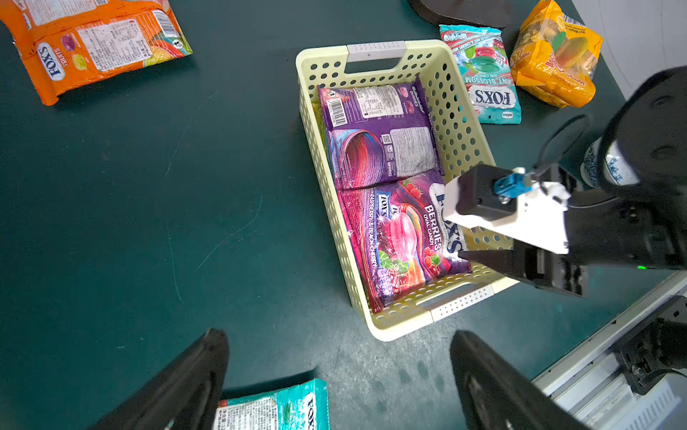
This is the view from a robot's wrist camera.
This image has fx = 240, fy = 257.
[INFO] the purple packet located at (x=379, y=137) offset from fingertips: Right by 50 mm, up by 26 mm, forward by 244 mm.
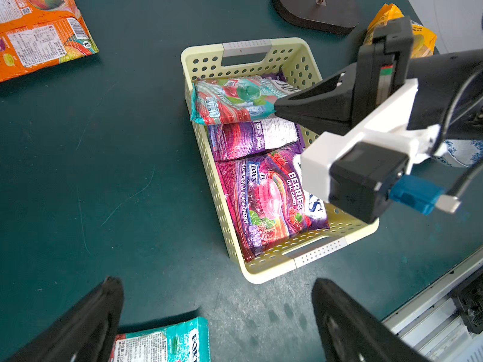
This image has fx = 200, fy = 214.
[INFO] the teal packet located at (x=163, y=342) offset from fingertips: Left by 66 mm, down by 193 mm, forward by 72 mm.
